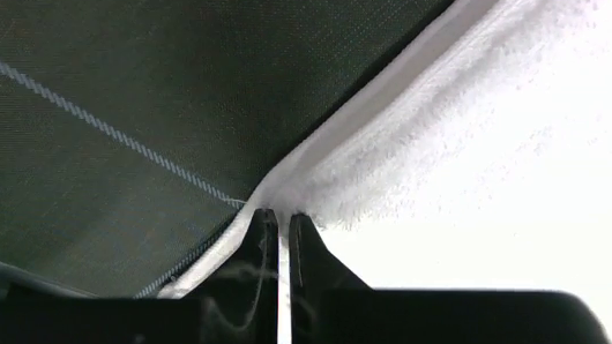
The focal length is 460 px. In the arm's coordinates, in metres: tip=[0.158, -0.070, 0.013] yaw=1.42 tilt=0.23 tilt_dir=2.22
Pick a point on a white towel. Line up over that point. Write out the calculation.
White towel: pixel (494, 162)
Where the gripper would land: (280, 209)
Gap right in the image: about 0.072 m
Gap up in the image: about 0.015 m
Image right, in the arm's axes = (cos(yaw), sin(yaw)) = (cos(1.42), sin(1.42)) = (0.150, 0.989)
Image up, in the arm's axes = (-sin(yaw), cos(yaw)) = (-0.989, 0.150)
Move = gap right * image right + gap up * image up = 0.072 * (0.150, 0.989) + 0.015 * (-0.989, 0.150) = (-0.004, 0.073) m
Goal = tip + move = (0.158, -0.070) + (-0.004, 0.073) = (0.154, 0.003) m
Length of the move = sqrt((-0.004)^2 + 0.073^2) = 0.073 m
Lined up before moving (within 0.02 m)? 0.073 >= 0.02, so no
